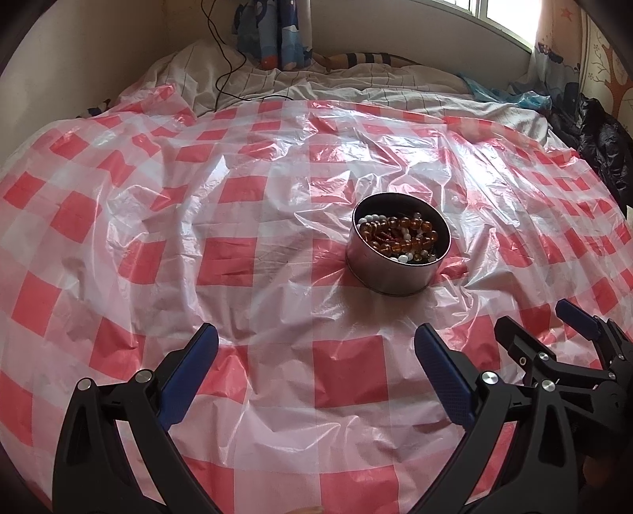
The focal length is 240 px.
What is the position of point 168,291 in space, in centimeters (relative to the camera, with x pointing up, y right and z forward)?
(-3.3, -14.1, 20.4)

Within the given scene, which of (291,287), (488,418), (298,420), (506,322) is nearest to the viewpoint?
(488,418)

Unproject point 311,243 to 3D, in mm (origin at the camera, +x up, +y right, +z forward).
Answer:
(15, -3, 246)

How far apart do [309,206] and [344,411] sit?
0.695 ft

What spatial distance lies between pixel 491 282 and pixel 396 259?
11.6cm

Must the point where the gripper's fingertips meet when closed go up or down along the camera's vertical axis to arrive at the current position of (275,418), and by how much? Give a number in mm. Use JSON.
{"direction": "down", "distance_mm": 81}

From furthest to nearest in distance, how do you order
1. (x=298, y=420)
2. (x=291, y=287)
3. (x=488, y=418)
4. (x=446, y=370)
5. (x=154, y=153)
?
(x=154, y=153)
(x=291, y=287)
(x=298, y=420)
(x=446, y=370)
(x=488, y=418)

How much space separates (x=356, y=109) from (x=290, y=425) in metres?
0.58

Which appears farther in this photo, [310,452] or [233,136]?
[233,136]

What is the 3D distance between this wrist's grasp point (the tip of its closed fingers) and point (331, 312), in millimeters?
72

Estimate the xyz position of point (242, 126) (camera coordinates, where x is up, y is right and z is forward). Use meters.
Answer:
(0.267, -0.146, 0.430)

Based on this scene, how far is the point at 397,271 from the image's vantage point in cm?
19.4

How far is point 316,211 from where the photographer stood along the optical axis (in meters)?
0.27

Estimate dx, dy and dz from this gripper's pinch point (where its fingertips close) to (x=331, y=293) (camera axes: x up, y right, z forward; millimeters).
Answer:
(3, 15, 84)

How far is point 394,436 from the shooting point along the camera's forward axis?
0.450 ft

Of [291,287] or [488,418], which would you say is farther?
[291,287]

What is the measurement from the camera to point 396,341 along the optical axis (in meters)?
0.18

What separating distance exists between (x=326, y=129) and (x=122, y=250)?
0.40 meters

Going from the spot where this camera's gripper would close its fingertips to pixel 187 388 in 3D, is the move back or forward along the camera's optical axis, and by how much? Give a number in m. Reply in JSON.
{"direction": "back", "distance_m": 0.054}

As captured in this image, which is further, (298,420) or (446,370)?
(298,420)

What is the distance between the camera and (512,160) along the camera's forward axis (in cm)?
39.9

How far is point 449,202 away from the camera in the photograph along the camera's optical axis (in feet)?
0.94

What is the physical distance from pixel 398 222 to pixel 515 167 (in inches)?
17.21

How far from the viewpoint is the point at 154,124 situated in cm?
38.0

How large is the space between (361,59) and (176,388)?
103.7 centimetres

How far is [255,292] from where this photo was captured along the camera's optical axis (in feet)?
0.70

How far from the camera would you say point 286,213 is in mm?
263
